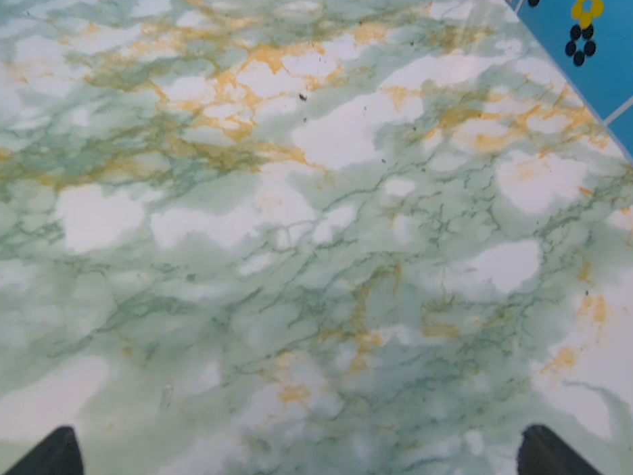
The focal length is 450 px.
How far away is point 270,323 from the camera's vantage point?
0.210 m

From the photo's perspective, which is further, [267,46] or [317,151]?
[267,46]

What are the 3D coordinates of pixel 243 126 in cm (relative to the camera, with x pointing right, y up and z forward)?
(-4.5, 6.5, 27.4)

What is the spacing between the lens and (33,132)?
0.833 feet

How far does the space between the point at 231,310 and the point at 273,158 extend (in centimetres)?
9.3

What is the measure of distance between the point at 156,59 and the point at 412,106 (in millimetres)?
178

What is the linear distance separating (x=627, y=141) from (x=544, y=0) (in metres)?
0.148

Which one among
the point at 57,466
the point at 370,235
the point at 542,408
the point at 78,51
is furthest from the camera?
the point at 78,51

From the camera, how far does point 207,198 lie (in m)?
0.242

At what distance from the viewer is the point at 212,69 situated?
0.300 meters

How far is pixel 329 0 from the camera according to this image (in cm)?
36.0

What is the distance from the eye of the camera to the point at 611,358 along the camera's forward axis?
0.220 metres

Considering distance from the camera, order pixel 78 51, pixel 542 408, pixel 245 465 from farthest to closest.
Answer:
pixel 78 51
pixel 542 408
pixel 245 465

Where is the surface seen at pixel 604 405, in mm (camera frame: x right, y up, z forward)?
(121, -65, 208)

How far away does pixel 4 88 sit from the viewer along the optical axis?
10.68 inches

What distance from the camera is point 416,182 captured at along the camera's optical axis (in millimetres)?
264

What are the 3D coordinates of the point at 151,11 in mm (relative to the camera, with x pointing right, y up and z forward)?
(-128, 164, 330)

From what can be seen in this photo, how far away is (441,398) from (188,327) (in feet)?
0.369

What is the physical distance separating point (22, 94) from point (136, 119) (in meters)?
0.078

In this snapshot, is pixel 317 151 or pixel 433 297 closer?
pixel 433 297

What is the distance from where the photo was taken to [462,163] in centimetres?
27.5

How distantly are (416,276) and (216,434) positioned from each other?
0.115 metres

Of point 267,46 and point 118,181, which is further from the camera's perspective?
point 267,46
